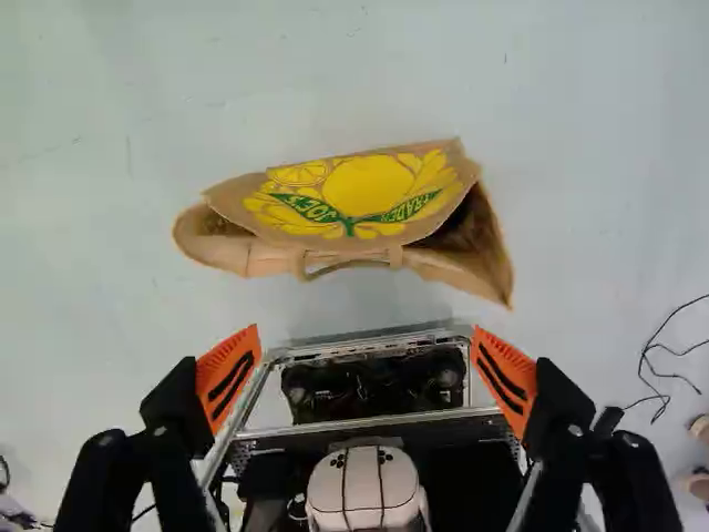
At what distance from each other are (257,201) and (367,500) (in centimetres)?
46.1

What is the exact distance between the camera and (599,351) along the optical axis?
2.603ft

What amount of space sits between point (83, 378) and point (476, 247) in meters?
1.25

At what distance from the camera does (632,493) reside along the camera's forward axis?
0.08 meters

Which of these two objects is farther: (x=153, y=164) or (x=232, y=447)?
(x=153, y=164)

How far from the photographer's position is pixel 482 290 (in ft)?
1.23

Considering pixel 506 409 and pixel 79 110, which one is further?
pixel 79 110

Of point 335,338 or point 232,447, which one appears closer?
point 232,447

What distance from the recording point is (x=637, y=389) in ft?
2.80

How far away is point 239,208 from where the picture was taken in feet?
1.23

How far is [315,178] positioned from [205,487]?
55.1 cm

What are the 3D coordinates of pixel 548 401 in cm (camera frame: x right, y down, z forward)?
(7.9, 5.4, 11.2)

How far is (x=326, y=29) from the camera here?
49.9 cm

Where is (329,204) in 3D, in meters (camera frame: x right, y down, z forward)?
(-0.063, -0.127, 0.470)

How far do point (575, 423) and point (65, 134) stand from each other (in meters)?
0.96

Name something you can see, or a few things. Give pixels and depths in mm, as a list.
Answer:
- bag (366,200): 472 mm

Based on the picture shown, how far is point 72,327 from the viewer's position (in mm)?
765

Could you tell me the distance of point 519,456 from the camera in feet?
1.46
